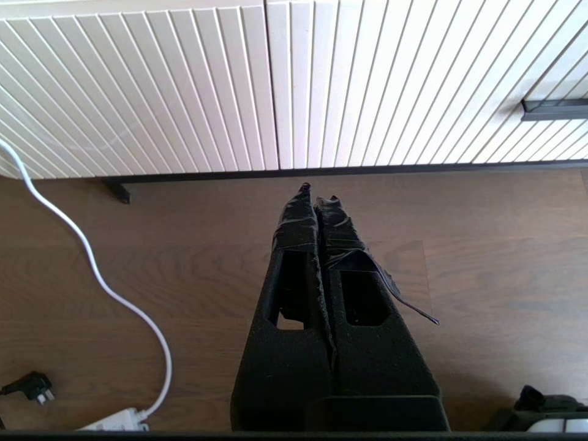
depth separation the surface at (169, 114) to the surface at (128, 185) (m):
0.278
distant one of the floor at (525, 275), the surface at (286, 128):
floor at (525, 275)
